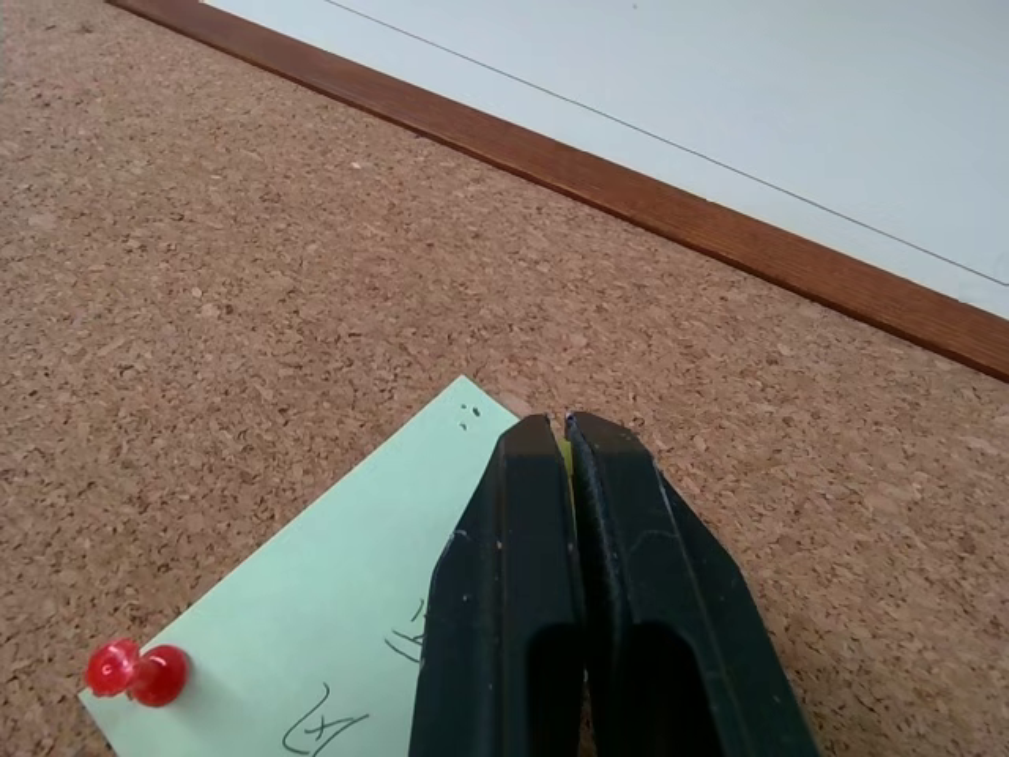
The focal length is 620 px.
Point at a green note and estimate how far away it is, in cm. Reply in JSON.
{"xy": [303, 645], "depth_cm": 9.1}
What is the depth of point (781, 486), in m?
0.111
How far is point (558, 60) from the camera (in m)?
0.226
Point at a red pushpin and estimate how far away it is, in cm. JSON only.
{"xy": [152, 677], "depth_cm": 8.1}
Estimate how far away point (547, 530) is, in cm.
6.7
